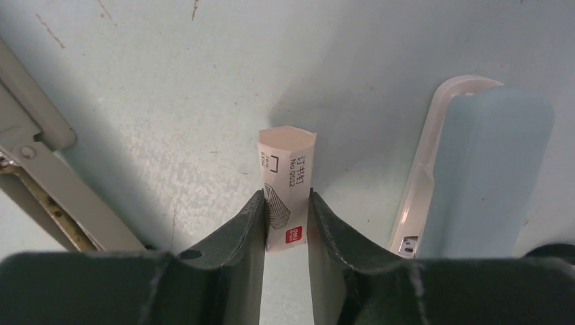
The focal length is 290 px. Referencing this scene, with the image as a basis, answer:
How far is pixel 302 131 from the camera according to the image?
130 mm

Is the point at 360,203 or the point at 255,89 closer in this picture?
the point at 255,89

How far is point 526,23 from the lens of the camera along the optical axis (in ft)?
0.372

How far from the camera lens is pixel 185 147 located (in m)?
0.150

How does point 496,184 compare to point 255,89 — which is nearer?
point 496,184

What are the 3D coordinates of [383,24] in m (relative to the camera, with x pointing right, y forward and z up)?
(0.038, 0.117, 0.056)

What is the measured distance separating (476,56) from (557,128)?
0.181 feet

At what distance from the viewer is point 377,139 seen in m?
0.141

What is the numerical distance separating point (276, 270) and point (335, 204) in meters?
0.065

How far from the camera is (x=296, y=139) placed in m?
0.124

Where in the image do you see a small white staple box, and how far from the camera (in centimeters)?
[286,152], 11.7 centimeters

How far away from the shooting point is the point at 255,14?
11.8 cm

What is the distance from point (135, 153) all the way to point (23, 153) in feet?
0.146

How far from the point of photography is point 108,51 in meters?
0.129

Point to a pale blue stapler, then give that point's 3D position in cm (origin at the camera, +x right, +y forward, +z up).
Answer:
(485, 170), at (6.9, 10.2, -0.3)

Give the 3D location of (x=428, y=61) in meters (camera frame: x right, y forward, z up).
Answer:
(0.058, 0.122, 0.043)

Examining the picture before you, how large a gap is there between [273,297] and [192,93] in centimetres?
14.7

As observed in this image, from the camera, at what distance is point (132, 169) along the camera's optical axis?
15.8cm
